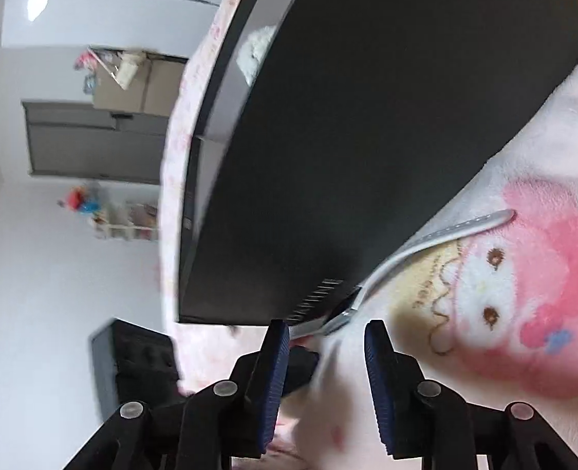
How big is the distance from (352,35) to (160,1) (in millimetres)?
1902

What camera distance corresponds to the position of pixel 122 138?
7.798 ft

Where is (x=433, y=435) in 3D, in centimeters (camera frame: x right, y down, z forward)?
(3.2, 4.5, 5.6)

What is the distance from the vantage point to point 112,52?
1469 mm

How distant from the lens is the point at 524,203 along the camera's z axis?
0.085 meters

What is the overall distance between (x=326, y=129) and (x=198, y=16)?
74.45 inches

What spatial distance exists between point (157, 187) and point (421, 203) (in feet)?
10.016

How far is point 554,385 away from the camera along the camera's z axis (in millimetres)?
62

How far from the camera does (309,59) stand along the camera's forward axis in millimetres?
82

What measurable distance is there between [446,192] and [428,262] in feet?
0.113

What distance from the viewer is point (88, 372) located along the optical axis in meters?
1.745

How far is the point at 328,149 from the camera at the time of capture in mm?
110

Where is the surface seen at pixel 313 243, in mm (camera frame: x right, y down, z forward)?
(12, 4, 154)

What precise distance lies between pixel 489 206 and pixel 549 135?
0.125ft

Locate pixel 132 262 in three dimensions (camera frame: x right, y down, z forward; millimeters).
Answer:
(-1285, 211, 2376)

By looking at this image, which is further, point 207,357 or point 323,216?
point 207,357

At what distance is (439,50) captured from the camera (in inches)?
3.08

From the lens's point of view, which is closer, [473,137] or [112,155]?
[473,137]

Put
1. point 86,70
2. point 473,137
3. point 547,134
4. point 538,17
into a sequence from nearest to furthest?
point 538,17
point 547,134
point 473,137
point 86,70

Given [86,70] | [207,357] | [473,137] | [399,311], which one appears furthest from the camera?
[86,70]

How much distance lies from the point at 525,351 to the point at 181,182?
1027 mm

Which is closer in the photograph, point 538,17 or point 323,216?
point 538,17

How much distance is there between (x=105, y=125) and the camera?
7.302ft
